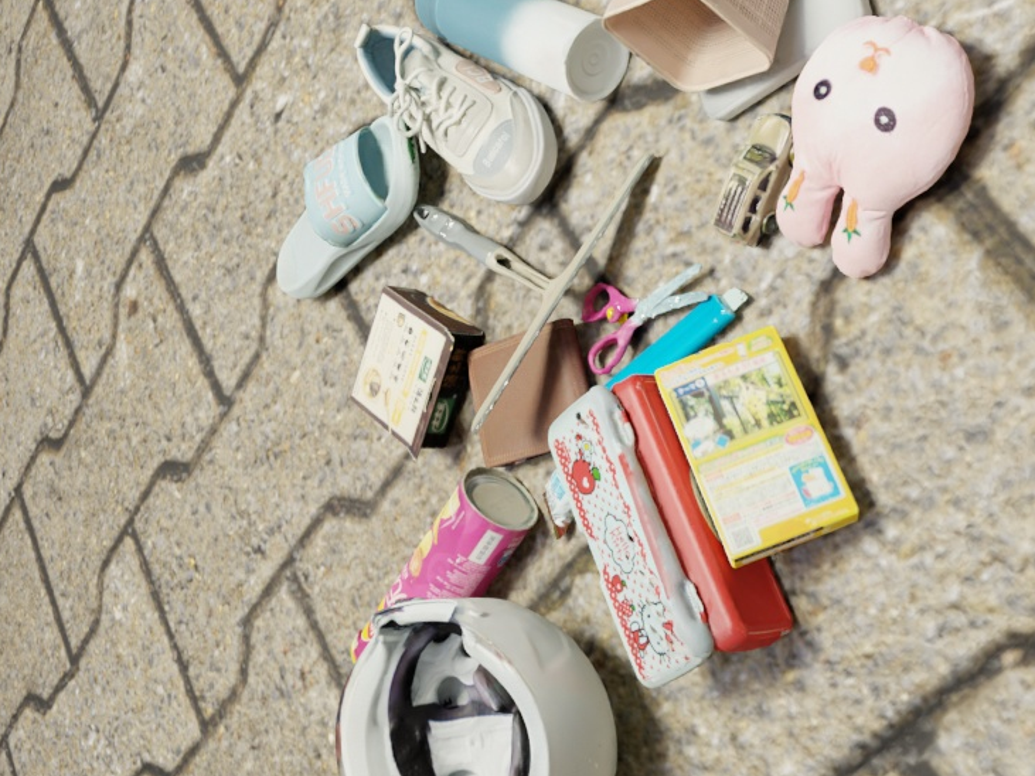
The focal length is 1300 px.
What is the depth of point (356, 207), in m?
1.161
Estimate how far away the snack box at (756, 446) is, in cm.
84.6
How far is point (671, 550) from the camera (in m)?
0.844
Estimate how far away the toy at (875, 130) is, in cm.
80.7
